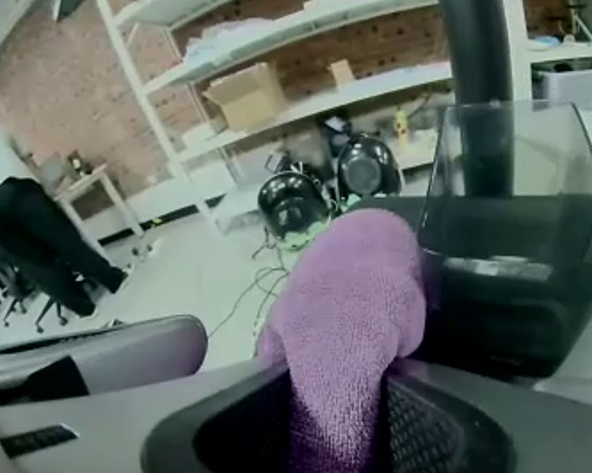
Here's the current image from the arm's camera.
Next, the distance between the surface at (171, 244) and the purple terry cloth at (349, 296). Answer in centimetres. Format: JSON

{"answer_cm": 225.1}

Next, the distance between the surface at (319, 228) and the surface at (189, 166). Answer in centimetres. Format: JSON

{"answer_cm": 156.3}

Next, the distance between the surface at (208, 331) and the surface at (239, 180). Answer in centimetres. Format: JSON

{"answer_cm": 128.5}

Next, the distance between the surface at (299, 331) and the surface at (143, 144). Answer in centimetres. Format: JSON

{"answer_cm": 264.9}

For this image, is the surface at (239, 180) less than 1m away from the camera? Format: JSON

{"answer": false}

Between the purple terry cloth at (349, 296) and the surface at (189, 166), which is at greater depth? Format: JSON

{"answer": "surface at (189, 166)"}

